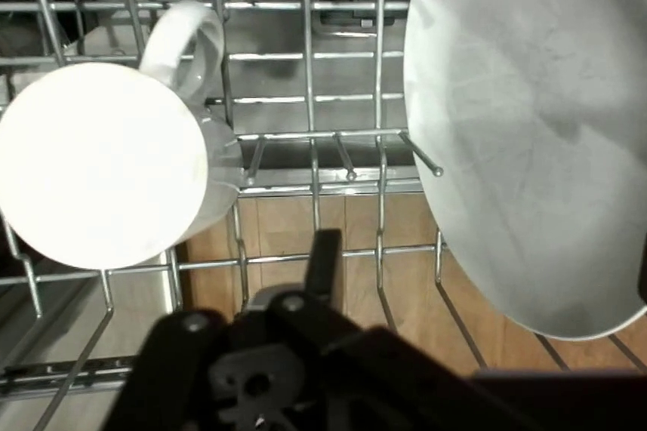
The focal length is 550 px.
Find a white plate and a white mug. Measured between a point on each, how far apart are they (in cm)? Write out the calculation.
White plate: pixel (556, 114), depth: about 23.0 cm
White mug: pixel (99, 166), depth: about 22.2 cm
Gap across the image: about 18.7 cm
Depth gap = 23.0 - 22.2 = 0.8 cm
Distance = sqrt(gap across the image^2 + depth gap^2) = sqrt(18.7^2 + 0.8^2) = 18.7 cm
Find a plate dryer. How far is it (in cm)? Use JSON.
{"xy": [381, 97], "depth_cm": 33.6}
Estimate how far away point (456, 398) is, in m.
0.081
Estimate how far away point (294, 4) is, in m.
0.303
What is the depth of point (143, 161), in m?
0.224
